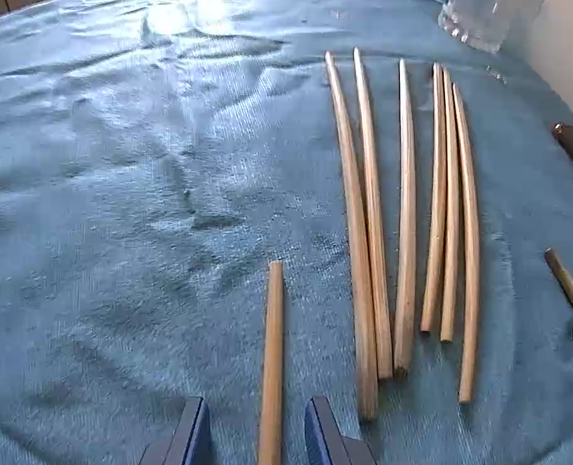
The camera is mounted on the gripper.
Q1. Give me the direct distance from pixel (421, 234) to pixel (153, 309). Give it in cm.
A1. Straight line: 12.6 centimetres.

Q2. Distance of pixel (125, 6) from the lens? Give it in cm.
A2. Roughly 30.3 centimetres from the viewpoint.

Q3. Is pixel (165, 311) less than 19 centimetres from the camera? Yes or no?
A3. Yes

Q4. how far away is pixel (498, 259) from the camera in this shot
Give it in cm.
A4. 18.0 centimetres, roughly.

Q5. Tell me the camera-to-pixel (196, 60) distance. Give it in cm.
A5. 24.4 centimetres, roughly.

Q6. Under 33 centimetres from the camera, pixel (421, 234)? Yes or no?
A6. Yes

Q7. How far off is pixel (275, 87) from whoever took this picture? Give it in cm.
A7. I'd estimate 23.2 centimetres.

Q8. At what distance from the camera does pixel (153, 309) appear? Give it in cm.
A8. 13.8 centimetres, roughly.

